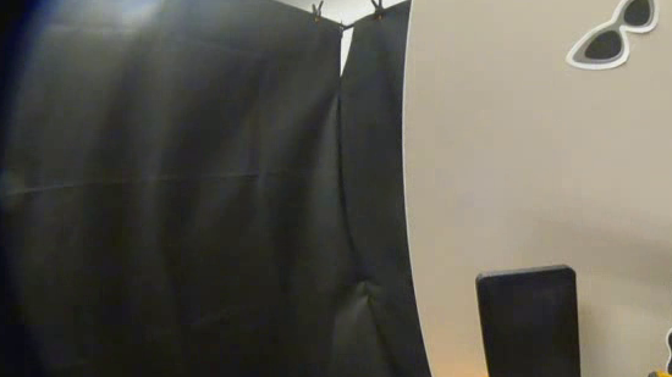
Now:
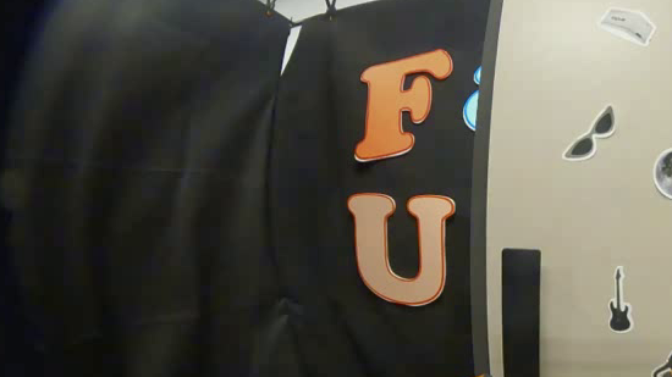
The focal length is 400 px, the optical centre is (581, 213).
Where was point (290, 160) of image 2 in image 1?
[359, 152]
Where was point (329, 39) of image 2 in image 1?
[381, 36]
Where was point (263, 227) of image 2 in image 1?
[339, 217]
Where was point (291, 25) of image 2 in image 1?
[342, 28]
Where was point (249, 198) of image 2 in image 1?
[322, 191]
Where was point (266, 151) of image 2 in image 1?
[336, 146]
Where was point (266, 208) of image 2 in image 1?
[341, 199]
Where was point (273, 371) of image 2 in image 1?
[352, 352]
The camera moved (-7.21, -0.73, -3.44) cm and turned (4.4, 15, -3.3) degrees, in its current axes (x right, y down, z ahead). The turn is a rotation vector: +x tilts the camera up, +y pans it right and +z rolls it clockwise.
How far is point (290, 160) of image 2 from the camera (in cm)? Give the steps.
In image 1: (359, 152)
Lens distortion: too large to triangulate
Estimated depth ~ 78.6 cm
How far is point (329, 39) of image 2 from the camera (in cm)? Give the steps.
In image 1: (381, 36)
Lens distortion: too large to triangulate
Estimated depth ~ 82.2 cm
